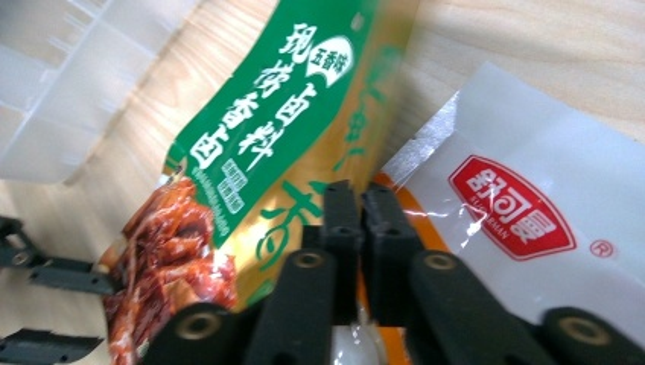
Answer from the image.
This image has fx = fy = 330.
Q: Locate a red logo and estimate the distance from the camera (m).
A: x=525, y=206, 0.106 meters
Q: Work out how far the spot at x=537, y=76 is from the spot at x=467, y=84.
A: 0.034 meters
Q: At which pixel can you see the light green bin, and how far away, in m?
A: light green bin not visible
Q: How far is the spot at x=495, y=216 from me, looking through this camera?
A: 0.111 meters
